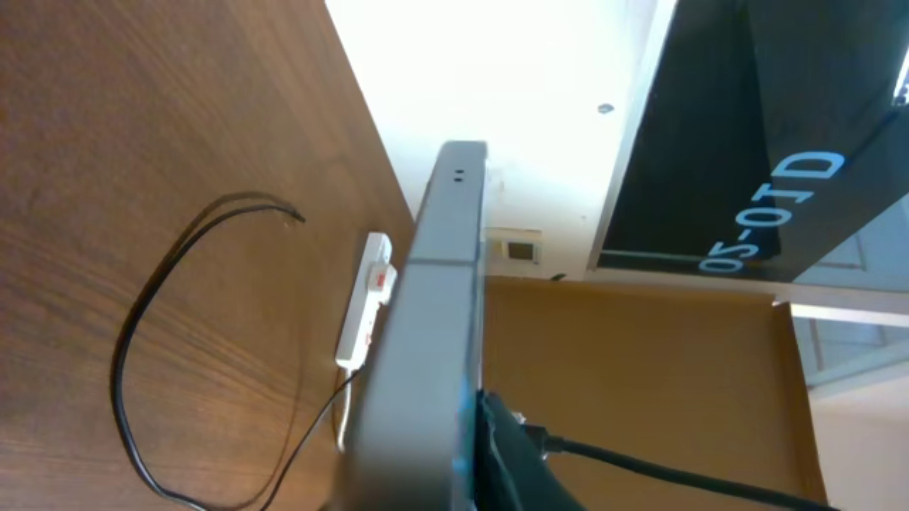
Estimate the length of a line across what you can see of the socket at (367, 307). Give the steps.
Physical size: about 21.3 cm
Edge pixels: (350, 374), (387, 235)
Size in pixels = sqrt((387 - 350)^2 + (374 - 235)^2) = 144 px
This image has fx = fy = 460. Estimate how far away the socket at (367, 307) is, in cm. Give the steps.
Depth = focal length * physical size / size in pixels = 460 * 21.3 / 144 = 68.0 cm
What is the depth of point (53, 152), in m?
0.249
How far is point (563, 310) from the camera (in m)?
1.038
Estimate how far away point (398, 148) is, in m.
0.738
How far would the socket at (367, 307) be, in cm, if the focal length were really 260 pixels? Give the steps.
Depth = focal length * physical size / size in pixels = 260 * 21.3 / 144 = 38.5 cm
